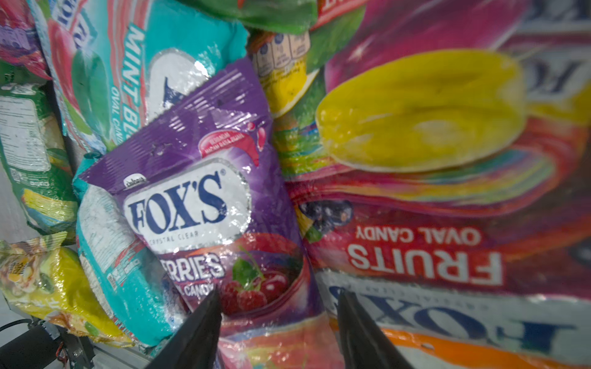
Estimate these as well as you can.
Pulling the purple pack toward the side edge of the photo it's closest to: left or right?
(1) left (2) right
1
If the gripper visits the teal packet @ (134,290) and then comes home, is the homeward part of the trip rightward as seen from the wrist camera?
(1) no (2) yes
2
Is the purple pack most distant from the left or right edge of the photo?
(1) right (2) left
1
In a camera frame with z pointing forward, is the z-offset from the purple pack to the teal packet @ (134,290) negative or positive?
(1) positive (2) negative
1
